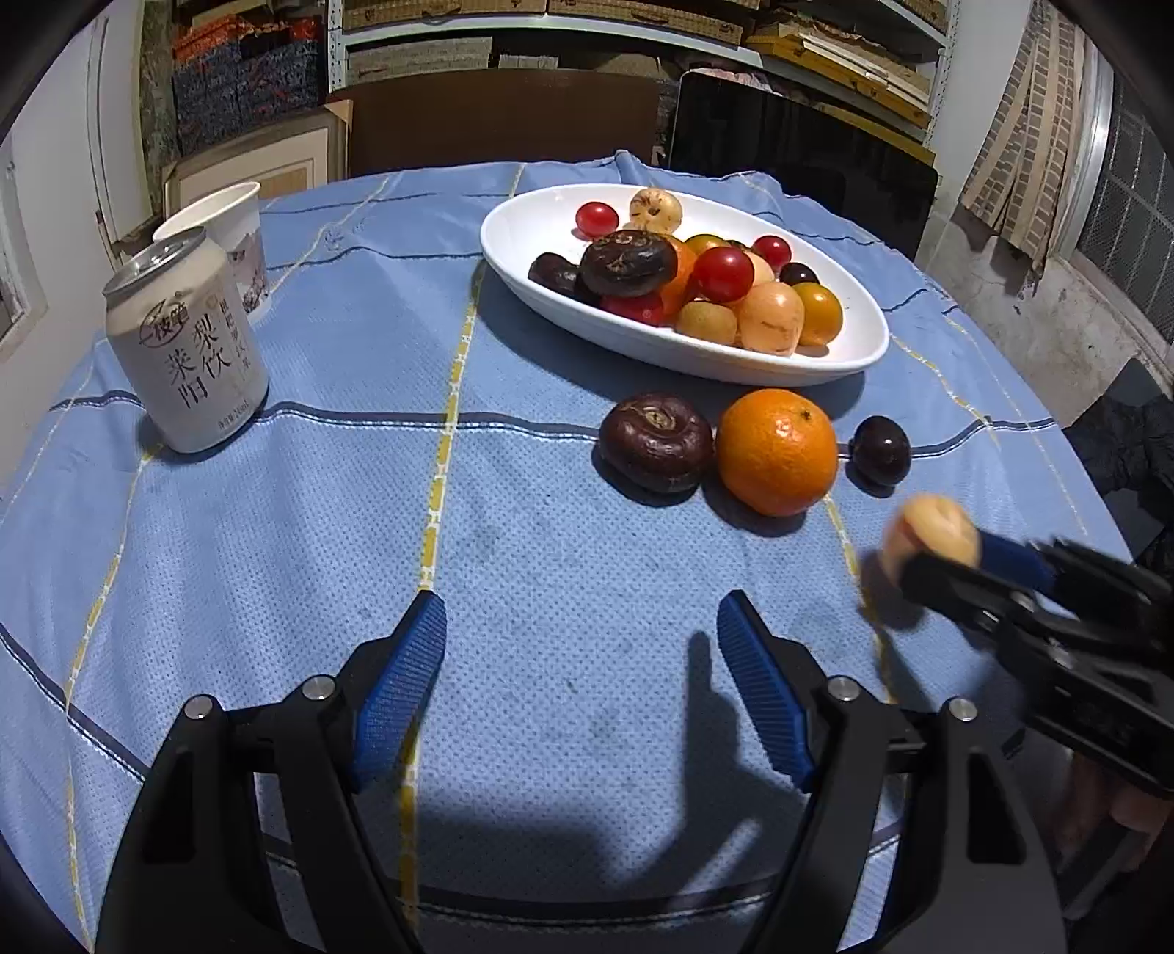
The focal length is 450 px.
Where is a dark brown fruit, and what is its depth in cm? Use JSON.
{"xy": [654, 439], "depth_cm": 15.2}
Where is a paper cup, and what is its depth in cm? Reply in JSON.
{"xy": [234, 233], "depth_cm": 16.3}
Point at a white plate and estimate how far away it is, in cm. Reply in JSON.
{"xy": [536, 223], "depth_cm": 26.8}
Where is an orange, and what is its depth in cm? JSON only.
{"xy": [776, 442], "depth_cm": 13.6}
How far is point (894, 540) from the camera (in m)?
0.13
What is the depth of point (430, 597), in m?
0.11
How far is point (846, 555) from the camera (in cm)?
15.4
